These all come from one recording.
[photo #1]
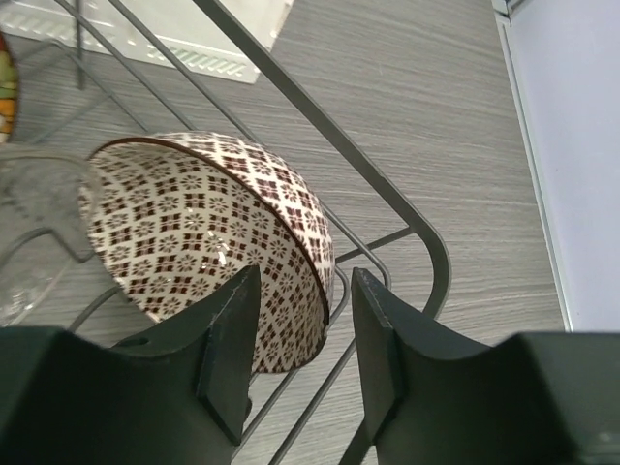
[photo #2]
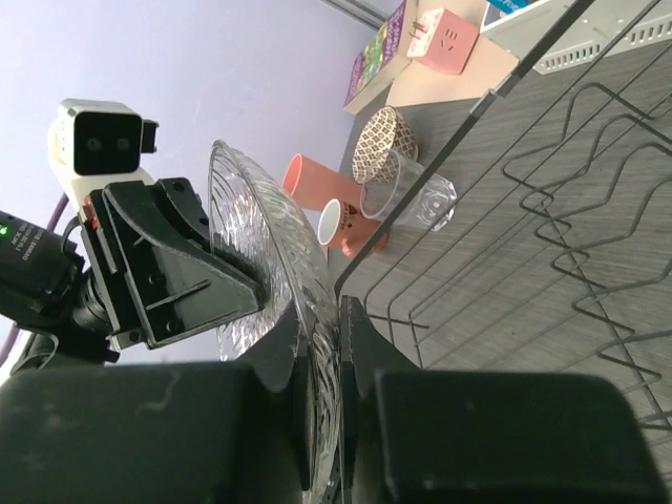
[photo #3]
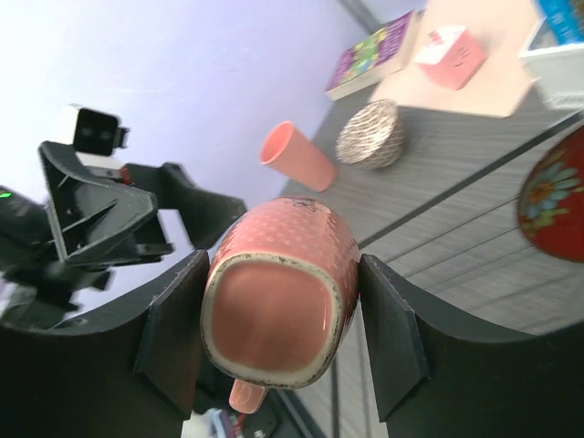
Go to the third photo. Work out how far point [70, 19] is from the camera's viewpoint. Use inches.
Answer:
Around 23.2 inches.
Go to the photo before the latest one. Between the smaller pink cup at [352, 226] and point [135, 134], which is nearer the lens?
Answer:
Point [135, 134] is nearer the lens.
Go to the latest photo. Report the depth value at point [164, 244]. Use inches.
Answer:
Roughly 13.4 inches.
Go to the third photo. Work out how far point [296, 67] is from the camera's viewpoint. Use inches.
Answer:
It's about 31.0 inches away.
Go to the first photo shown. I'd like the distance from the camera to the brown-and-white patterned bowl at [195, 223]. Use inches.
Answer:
Roughly 7.7 inches from the viewpoint.
